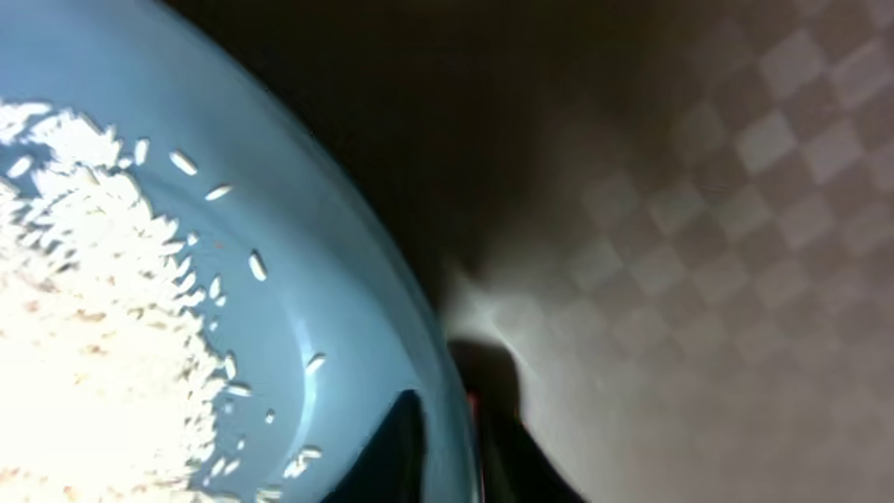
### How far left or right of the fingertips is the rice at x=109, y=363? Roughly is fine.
8 cm left

